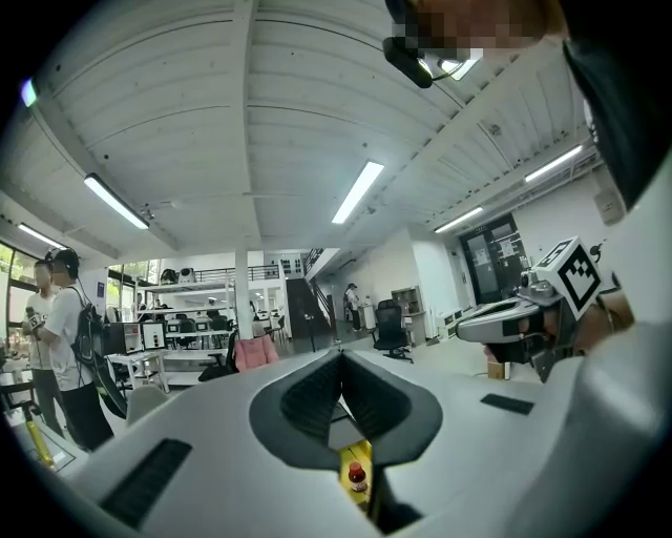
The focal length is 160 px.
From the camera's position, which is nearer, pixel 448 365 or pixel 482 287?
pixel 448 365

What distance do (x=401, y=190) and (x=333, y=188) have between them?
3.838 ft

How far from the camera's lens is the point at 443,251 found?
3.974 metres

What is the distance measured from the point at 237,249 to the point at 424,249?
433.1 centimetres

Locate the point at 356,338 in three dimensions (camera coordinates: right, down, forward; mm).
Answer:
(416, 1705, 3746)

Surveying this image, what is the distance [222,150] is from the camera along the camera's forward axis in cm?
120.6

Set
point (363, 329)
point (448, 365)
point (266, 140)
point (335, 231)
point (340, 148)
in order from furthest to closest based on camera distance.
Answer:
point (363, 329)
point (335, 231)
point (448, 365)
point (340, 148)
point (266, 140)

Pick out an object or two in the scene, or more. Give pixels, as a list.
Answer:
- bottle (359, 478)

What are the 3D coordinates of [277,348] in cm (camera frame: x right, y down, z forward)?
(-160.0, 202.5, 372.1)

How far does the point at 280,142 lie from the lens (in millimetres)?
1337

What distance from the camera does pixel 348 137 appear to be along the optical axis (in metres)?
1.406

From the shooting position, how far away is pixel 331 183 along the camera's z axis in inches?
82.67

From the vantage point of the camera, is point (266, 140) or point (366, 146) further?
point (366, 146)

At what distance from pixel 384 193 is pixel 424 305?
253.7 centimetres

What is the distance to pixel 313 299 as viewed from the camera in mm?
5875

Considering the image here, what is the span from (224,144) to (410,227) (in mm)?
3869

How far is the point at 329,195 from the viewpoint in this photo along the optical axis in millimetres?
2366

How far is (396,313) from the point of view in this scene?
277.2 cm
